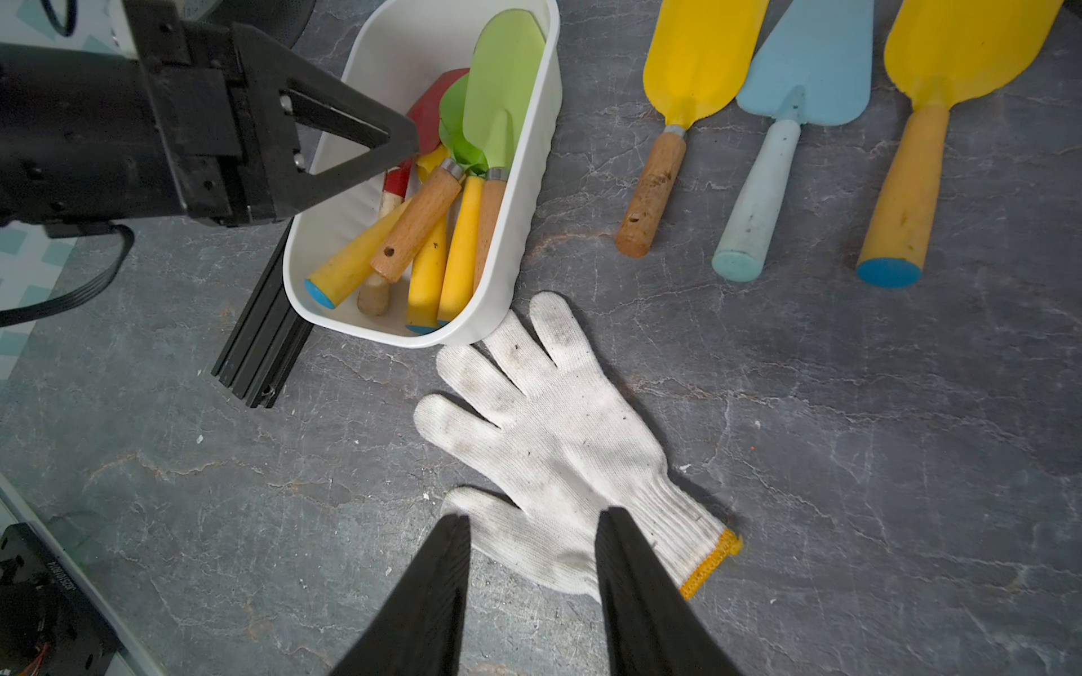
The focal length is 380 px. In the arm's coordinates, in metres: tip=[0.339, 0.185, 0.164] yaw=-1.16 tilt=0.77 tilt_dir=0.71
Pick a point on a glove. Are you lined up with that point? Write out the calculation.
Glove: pixel (561, 444)
Where the gripper would land if lowered vertically: (599, 481)
Error right in the image ≈ -0.025 m
Error up in the image ≈ 0.020 m
Image right, in the arm's axes = (cos(yaw), sin(yaw)) = (cos(-1.16), sin(-1.16)) = (0.399, -0.917)
Image up, in the arm's axes = (-sin(yaw), cos(yaw)) = (0.917, 0.399)
Move = error right × image right + error up × image up = -0.025 × (0.399, -0.917) + 0.020 × (0.917, 0.399) = (0.008, 0.031) m
Goal = tip + move = (0.339, 0.185) + (0.008, 0.031) = (0.347, 0.216) m
Distance to move = √(0.008² + 0.031²) = 0.032 m
Lined up (within 0.02 m)? 0.032 ≥ 0.02, so no
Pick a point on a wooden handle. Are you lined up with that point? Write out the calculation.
Wooden handle: pixel (637, 233)
Where the gripper would land if lowered vertically: (599, 481)
Error right in the image ≈ 0.030 m
Error up in the image ≈ 0.136 m
Image right, in the arm's axes = (cos(yaw), sin(yaw)) = (cos(-1.16), sin(-1.16)) = (0.399, -0.917)
Image up, in the arm's axes = (-sin(yaw), cos(yaw)) = (0.917, 0.399)
Move = error right × image right + error up × image up = 0.030 × (0.399, -0.917) + 0.136 × (0.917, 0.399) = (0.137, 0.027) m
Goal = tip + move = (0.339, 0.185) + (0.137, 0.027) = (0.476, 0.212) m
Distance to move = √(0.137² + 0.027²) = 0.140 m
Lined up (within 0.02 m)? 0.140 ≥ 0.02, so no
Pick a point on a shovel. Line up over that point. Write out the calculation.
Shovel: pixel (809, 74)
Where the gripper would land if lowered vertically: (599, 481)
Error right in the image ≈ 0.143 m
Error up in the image ≈ 0.236 m
Image right, in the arm's axes = (cos(yaw), sin(yaw)) = (cos(-1.16), sin(-1.16)) = (0.399, -0.917)
Image up, in the arm's axes = (-sin(yaw), cos(yaw)) = (0.917, 0.399)
Move = error right × image right + error up × image up = 0.143 × (0.399, -0.917) + 0.236 × (0.917, 0.399) = (0.273, -0.037) m
Goal = tip + move = (0.339, 0.185) + (0.273, -0.037) = (0.612, 0.148) m
Distance to move = √(0.273² + (-0.037)²) = 0.275 m
Lined up before the move (within 0.02 m)? 0.275 ≥ 0.02, so no
